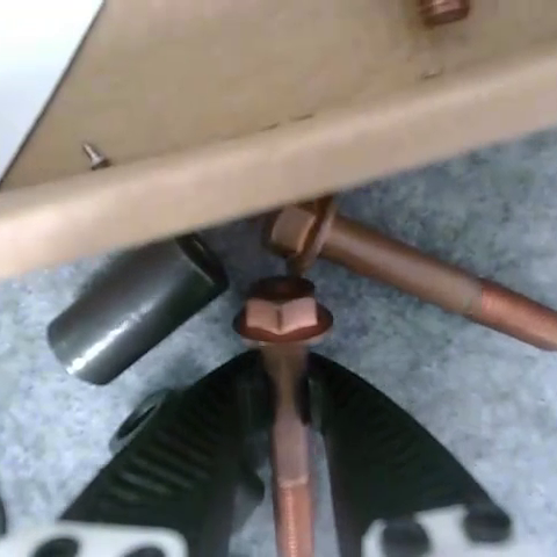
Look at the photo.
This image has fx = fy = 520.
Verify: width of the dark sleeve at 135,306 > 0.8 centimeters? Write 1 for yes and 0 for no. 1
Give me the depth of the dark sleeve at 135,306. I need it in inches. Approximately 4.0 inches.
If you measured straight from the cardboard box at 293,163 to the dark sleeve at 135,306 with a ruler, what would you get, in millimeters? About 68 millimeters.
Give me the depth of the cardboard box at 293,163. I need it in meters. Maybe 0.045 meters.
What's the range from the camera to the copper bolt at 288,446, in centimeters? It's 11.5 centimeters away.
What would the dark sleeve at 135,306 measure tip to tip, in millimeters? That's around 37 millimeters.
